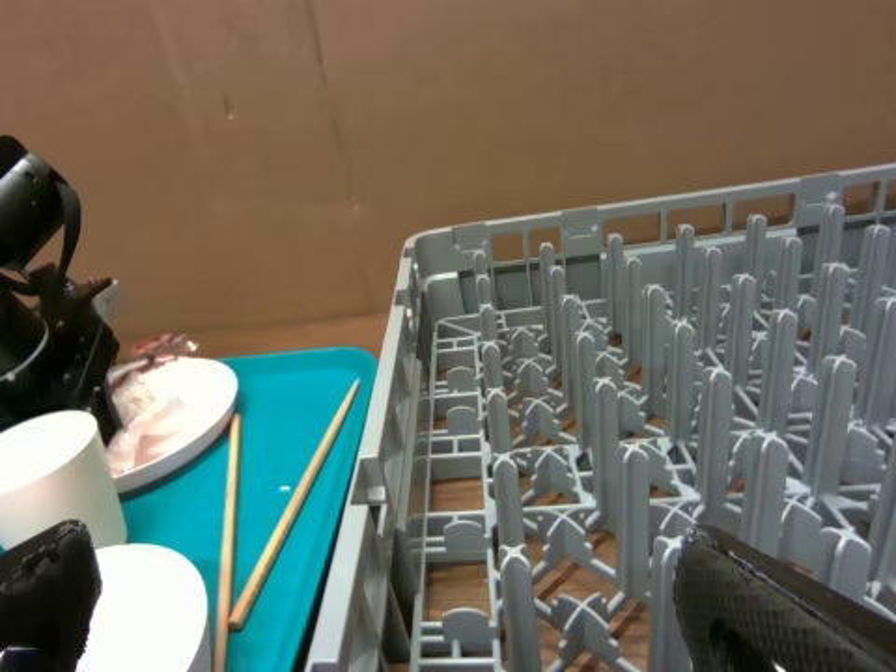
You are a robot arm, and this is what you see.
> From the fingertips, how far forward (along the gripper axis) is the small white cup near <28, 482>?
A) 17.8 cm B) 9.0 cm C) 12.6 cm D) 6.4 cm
A
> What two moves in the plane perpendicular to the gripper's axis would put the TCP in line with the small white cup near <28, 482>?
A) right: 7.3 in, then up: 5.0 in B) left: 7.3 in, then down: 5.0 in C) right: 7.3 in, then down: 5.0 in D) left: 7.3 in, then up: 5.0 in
B
